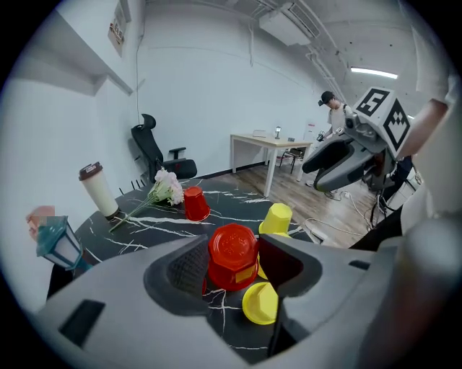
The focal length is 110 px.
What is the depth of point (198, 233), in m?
0.252
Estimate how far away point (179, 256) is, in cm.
6.2
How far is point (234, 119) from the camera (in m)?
1.716
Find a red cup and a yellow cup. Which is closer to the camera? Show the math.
Red cup: at (198, 210), depth ≈ 27.8 cm
Yellow cup: at (276, 222), depth ≈ 20.5 cm
Compare the depths: 20.5 < 27.8
Answer: yellow cup
